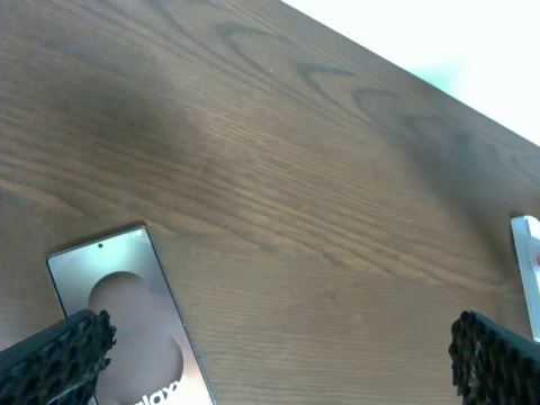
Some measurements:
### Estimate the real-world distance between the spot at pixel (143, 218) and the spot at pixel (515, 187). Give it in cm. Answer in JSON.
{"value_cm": 68.6}

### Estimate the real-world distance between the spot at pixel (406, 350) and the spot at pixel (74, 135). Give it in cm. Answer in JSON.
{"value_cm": 41.7}

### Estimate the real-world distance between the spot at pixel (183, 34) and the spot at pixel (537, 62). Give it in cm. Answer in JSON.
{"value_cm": 55.3}

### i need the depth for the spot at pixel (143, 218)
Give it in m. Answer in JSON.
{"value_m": 0.322}

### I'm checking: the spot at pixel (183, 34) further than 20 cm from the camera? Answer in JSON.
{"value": true}

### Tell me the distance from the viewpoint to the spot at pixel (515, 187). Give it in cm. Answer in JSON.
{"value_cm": 68.2}

